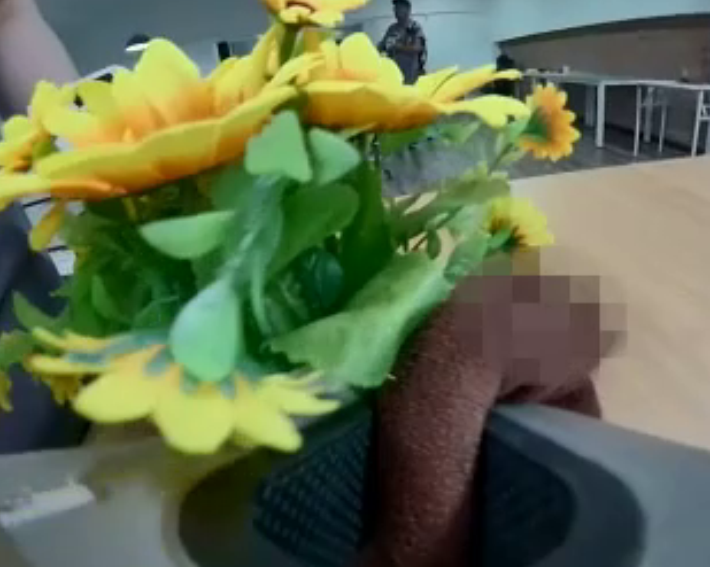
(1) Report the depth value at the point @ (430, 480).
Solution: 10.1 cm
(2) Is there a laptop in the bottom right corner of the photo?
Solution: No, there is no laptop in the bottom right corner.
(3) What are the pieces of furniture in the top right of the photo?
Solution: They are tables with white legs.
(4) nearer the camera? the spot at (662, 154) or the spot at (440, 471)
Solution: the spot at (440, 471)
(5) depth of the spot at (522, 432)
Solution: 9.2 cm
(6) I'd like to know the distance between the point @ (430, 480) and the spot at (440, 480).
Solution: 0.3 cm
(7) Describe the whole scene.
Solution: A bunch of yellow flowers with green leaves fills much of the view, beside a brown, textured object that is partly pixelated, above a light wood-coloured tabletop. Grey gripper parts with dark textured areas are at the bottom edge. In the background, a person stands in a room with white-legged tables.
